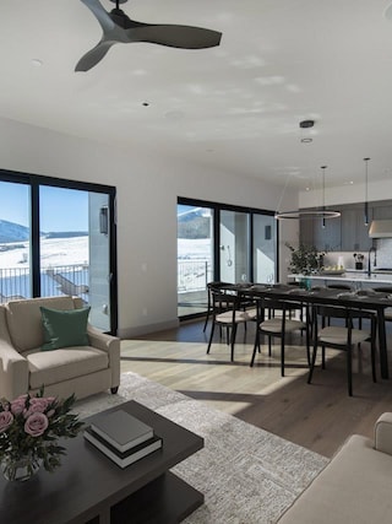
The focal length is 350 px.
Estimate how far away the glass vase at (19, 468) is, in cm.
148.2
